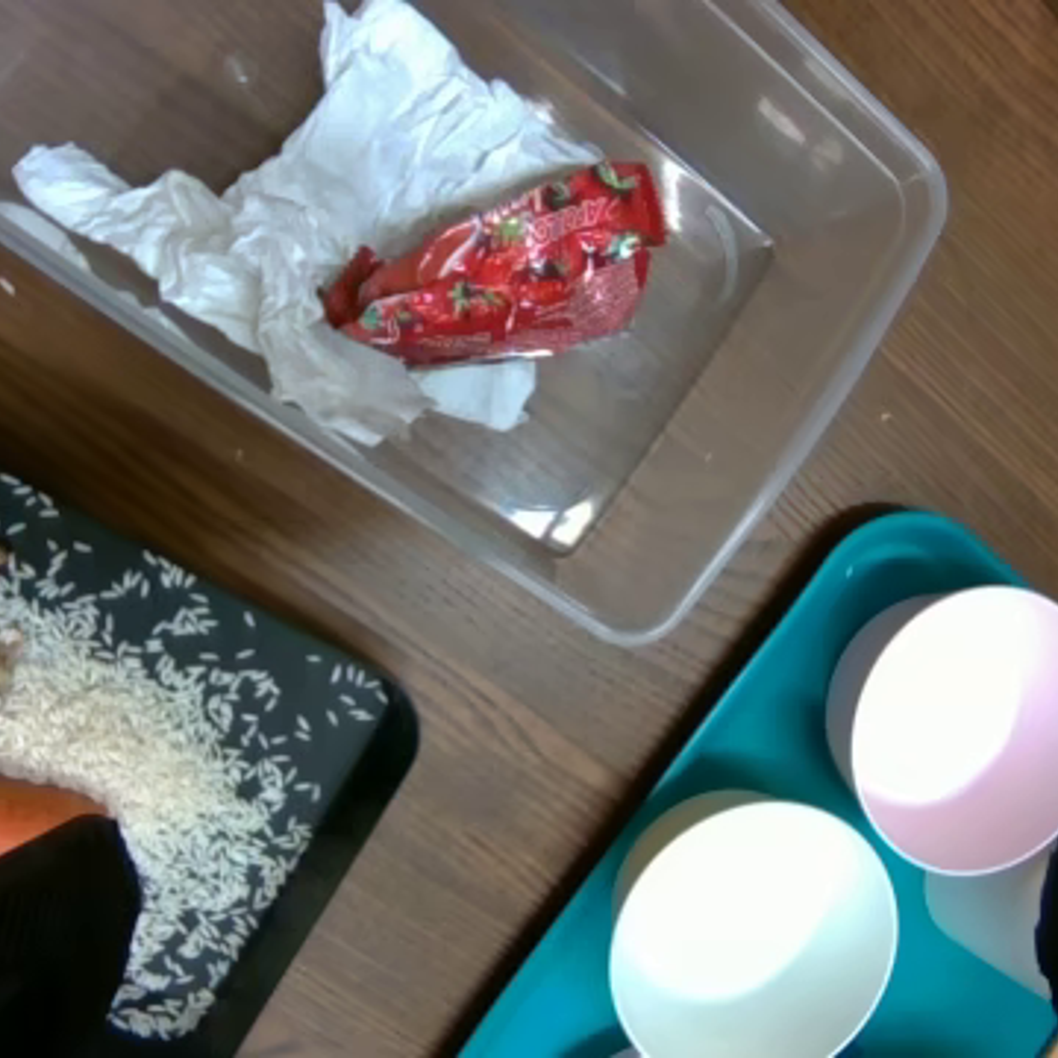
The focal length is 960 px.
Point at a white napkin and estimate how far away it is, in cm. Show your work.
Pixel: (421, 142)
Edges: (231, 340), (456, 53)
Span in the image = sqrt((456 - 231)^2 + (340 - 53)^2) = 365 px
True span ≈ 12.7 cm
Distance = focal length * true span / span in the image = 960 * 12.7 / 365 = 33.4 cm
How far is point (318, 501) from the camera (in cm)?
36.2
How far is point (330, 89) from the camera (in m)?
0.316
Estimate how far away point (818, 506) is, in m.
0.412
